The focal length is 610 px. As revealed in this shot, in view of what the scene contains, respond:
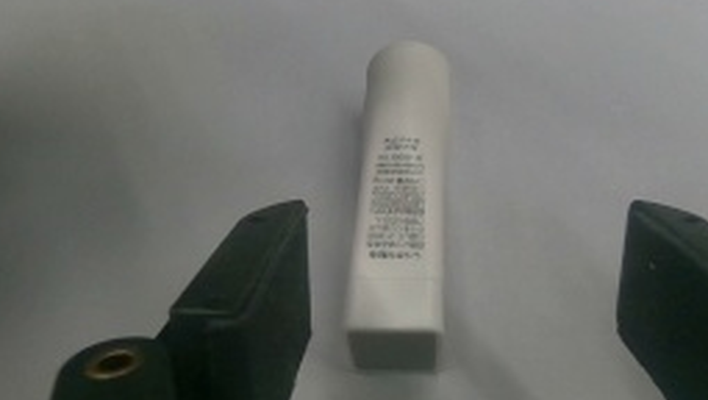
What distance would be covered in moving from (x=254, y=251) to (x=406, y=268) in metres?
0.050

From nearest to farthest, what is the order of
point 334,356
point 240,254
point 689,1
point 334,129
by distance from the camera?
point 240,254 → point 334,356 → point 334,129 → point 689,1

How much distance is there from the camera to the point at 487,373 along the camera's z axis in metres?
0.127

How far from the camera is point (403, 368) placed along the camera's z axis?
0.126 m

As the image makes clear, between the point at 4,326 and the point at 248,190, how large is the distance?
0.214ft

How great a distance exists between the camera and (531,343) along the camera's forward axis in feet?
0.430

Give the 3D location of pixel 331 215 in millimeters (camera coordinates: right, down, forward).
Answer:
(-6, 4, 161)

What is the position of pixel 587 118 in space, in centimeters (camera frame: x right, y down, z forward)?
(7.2, -2.5, 18.0)

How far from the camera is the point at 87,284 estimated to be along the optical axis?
151 millimetres

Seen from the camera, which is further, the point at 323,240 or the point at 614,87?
the point at 614,87

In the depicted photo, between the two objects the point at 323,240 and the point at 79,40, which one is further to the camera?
the point at 79,40

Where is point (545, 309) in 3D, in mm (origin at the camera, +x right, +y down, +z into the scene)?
(44, 25, 137)

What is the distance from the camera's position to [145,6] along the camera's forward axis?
237mm

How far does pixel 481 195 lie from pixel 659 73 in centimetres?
8.4

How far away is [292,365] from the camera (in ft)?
0.281

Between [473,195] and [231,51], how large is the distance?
104 millimetres

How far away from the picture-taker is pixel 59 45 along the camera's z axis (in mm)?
223

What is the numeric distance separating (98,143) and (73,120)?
0.050 ft

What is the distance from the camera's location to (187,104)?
0.644 ft

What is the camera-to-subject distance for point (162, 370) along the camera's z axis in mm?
62

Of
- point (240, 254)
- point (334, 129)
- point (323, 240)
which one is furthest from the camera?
point (334, 129)

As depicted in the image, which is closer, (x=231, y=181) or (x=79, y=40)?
(x=231, y=181)

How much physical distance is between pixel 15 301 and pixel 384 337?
0.302 feet
